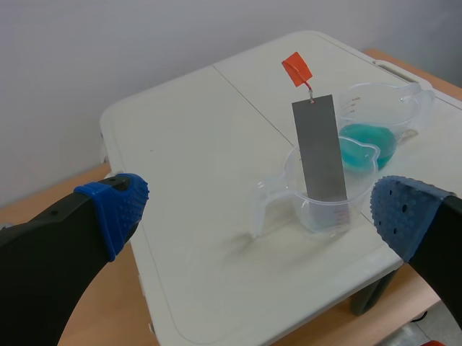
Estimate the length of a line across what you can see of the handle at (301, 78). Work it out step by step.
Actual span ≈ 2.0 cm
Edge pixels: (294, 84), (310, 73)
Span in the image = √((310 - 294)² + (84 - 73)²) = 19 px
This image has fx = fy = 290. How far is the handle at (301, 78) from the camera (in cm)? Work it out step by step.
Distance = focal length × actual span / span in the image = 290 × 2.0 / 19 = 30.5 cm
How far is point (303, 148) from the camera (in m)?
0.313
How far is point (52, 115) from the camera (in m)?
0.678
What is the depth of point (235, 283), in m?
0.313
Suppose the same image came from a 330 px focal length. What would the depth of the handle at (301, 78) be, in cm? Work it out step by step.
Distance = focal length × actual span / span in the image = 330 × 2.0 / 19 = 34.7 cm
